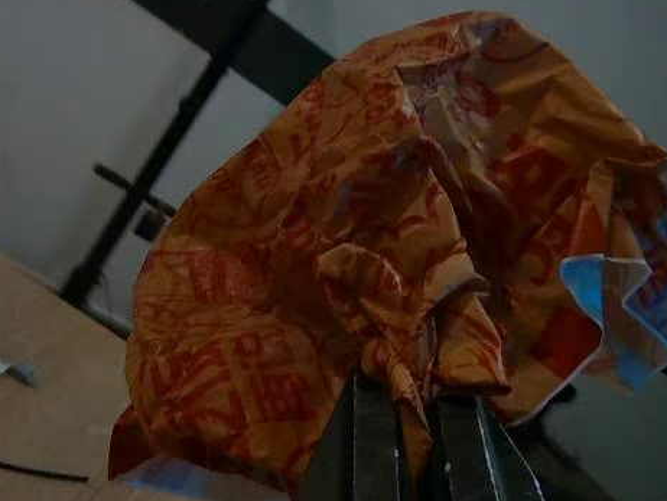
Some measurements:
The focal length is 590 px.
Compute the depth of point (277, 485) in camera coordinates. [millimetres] 118 millimetres
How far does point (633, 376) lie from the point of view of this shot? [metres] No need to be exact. 0.15 metres
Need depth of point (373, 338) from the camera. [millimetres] 98 millimetres
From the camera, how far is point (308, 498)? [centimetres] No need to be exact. 7 centimetres
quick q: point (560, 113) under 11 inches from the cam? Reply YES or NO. YES
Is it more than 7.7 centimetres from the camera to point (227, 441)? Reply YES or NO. YES
